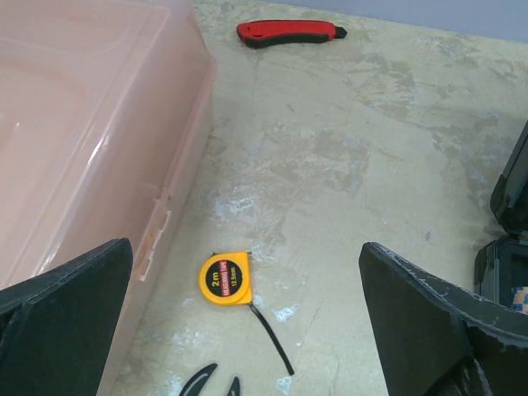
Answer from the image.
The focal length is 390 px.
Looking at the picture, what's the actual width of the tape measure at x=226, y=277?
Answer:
55 mm.
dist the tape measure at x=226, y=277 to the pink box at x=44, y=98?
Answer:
245 mm.
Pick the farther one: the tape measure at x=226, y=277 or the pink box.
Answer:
The tape measure.
